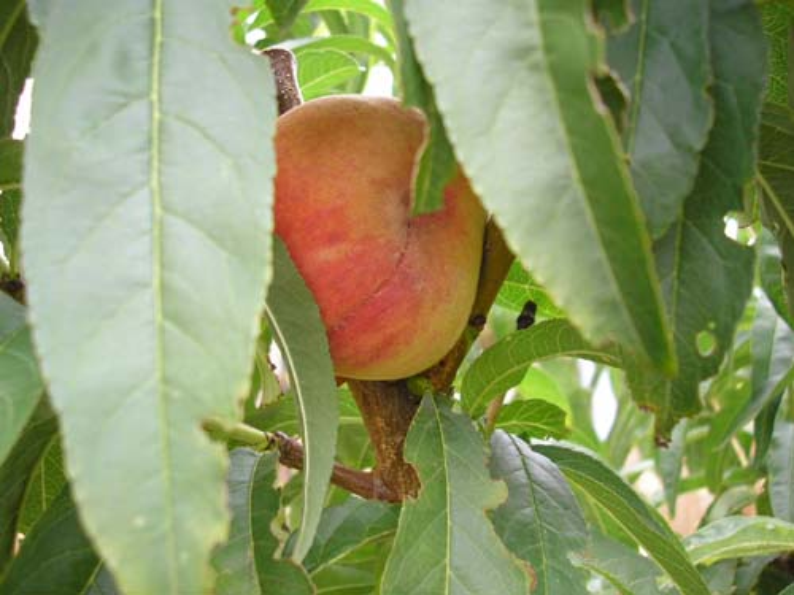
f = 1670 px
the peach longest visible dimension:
7 cm.
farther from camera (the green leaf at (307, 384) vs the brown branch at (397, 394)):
The brown branch.
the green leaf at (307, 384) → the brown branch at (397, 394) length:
7 cm.
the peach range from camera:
40 cm.
